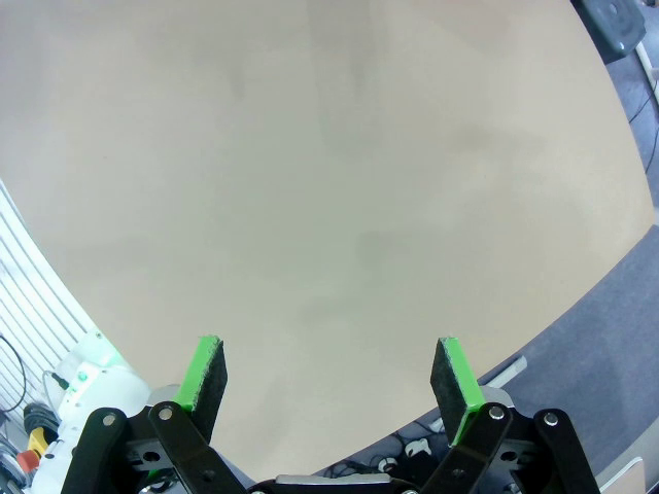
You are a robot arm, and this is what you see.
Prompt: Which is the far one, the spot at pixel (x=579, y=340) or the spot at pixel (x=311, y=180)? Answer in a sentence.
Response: The farther one is the spot at pixel (x=579, y=340).

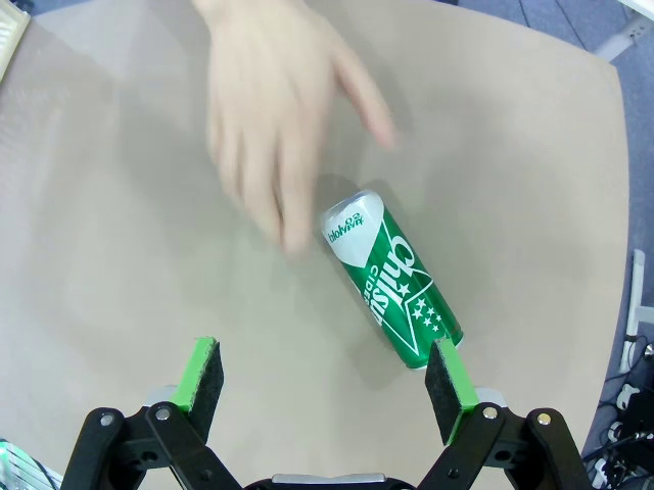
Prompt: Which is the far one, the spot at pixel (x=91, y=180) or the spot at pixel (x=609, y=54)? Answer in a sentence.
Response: The farther one is the spot at pixel (x=609, y=54).

